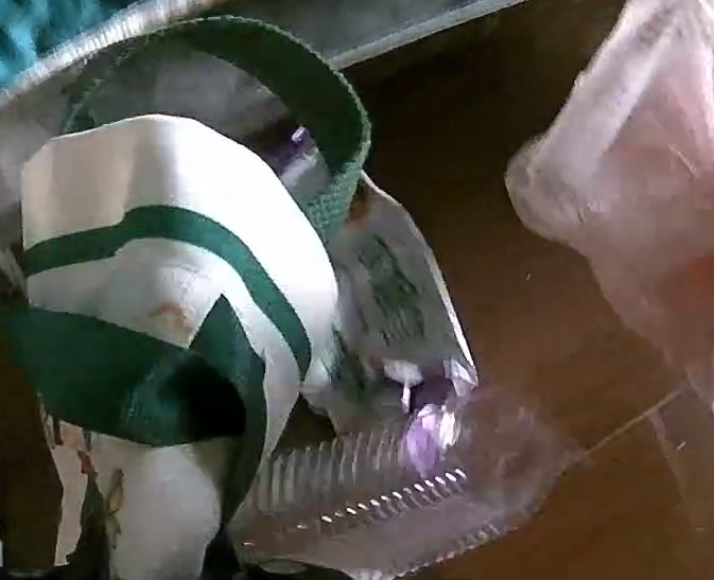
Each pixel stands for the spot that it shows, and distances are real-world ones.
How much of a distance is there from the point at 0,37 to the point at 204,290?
8.5 cm

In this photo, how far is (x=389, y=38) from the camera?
1.092ft

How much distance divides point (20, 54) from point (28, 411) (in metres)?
0.224

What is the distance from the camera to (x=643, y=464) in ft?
1.318

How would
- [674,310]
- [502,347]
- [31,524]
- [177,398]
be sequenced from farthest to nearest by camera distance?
[502,347], [31,524], [674,310], [177,398]

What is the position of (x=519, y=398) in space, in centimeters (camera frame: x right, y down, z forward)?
(8.3, 5.2, 39.4)

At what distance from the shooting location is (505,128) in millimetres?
434

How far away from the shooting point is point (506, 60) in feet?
1.463

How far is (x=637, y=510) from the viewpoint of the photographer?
1.295 ft

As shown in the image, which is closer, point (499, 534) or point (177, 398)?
point (177, 398)

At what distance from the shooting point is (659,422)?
41.0 centimetres

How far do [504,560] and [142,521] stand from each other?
0.304 m

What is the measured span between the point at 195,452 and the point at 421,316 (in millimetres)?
256

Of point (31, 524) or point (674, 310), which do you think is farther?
point (31, 524)

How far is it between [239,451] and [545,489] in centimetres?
30.6

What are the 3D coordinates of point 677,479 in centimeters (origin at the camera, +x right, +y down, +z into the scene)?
(18.1, 9.8, 40.5)

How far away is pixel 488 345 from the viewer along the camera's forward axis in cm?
39.7

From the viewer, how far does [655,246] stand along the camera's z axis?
0.190 m

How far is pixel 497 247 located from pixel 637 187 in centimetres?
22.6

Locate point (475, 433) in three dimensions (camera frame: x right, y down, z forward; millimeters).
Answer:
(59, 68, 383)

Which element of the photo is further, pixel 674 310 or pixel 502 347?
pixel 502 347

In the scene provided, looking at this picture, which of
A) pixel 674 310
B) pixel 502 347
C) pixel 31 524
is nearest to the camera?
pixel 674 310

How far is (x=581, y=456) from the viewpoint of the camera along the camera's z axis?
39.4cm
